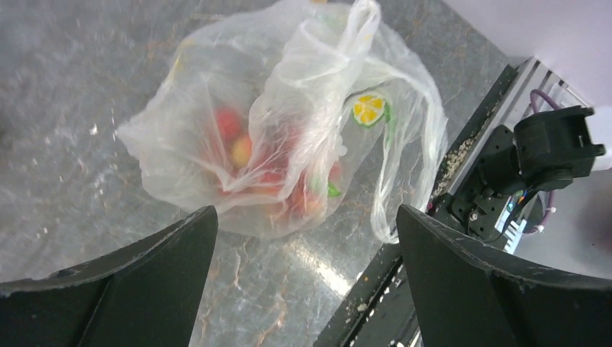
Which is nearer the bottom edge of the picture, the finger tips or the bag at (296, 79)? the finger tips
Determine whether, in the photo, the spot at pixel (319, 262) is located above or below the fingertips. below
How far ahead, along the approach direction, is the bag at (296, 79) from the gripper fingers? 13.4 cm
